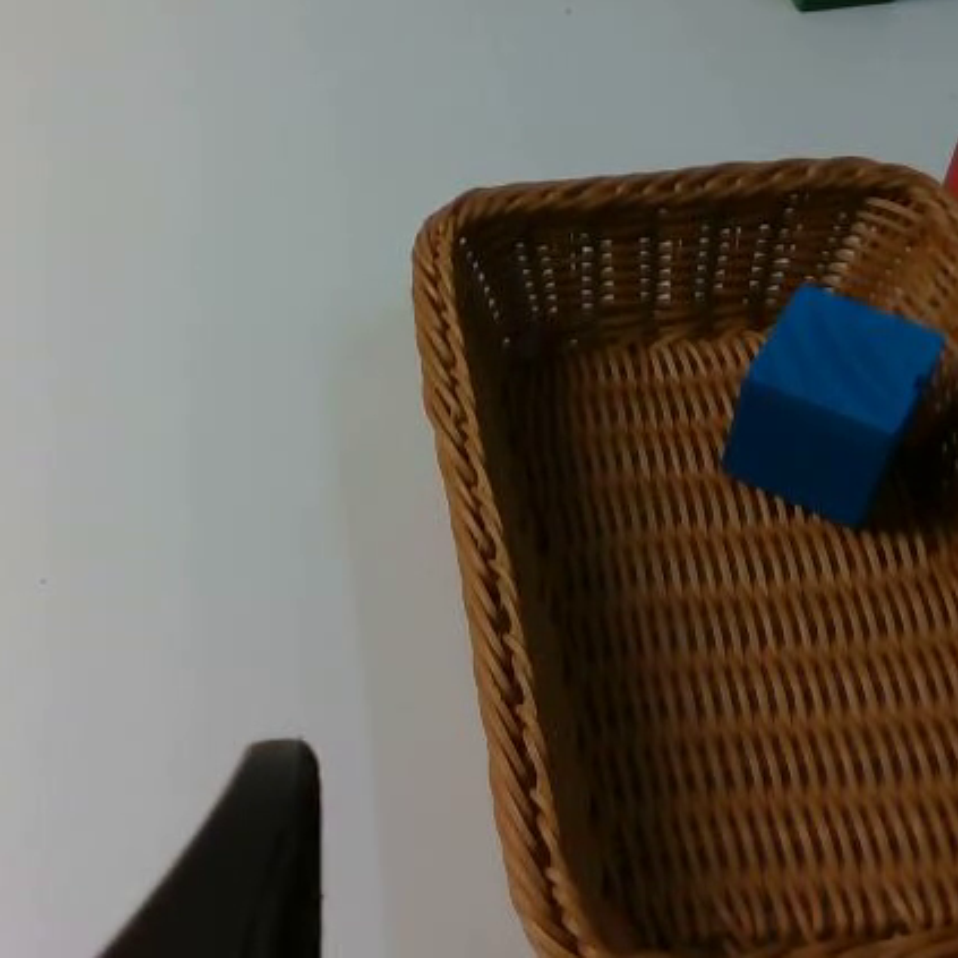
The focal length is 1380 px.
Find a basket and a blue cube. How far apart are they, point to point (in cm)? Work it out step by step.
Basket: pixel (782, 732), depth: about 42.6 cm
Blue cube: pixel (839, 379), depth: about 44.5 cm
Offset across the image: about 11.1 cm
Depth offset = 44.5 - 42.6 = 1.9 cm
Straight-line distance = sqrt(offset across the image^2 + depth offset^2) = sqrt(11.1^2 + 1.9^2) = 11.3 cm
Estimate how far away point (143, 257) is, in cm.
59.0
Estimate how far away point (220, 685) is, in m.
0.451
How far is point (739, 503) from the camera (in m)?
0.484
